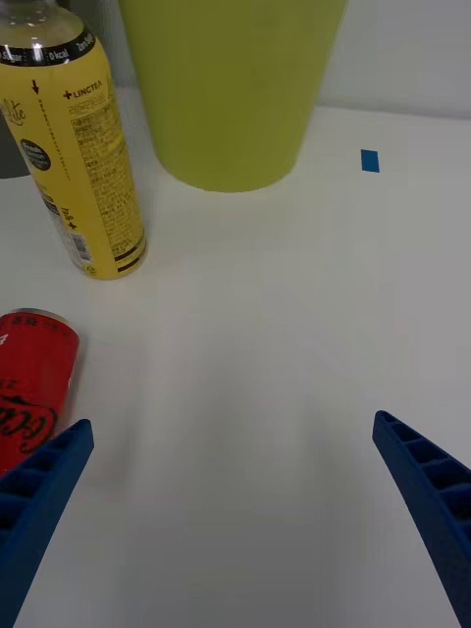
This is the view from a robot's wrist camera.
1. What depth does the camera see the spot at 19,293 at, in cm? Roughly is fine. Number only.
31
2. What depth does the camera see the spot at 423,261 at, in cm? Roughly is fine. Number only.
34
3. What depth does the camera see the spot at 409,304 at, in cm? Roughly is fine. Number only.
32
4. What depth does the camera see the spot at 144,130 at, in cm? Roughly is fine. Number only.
43
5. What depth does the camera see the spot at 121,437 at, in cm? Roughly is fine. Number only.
25
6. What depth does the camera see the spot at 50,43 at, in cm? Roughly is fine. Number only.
18
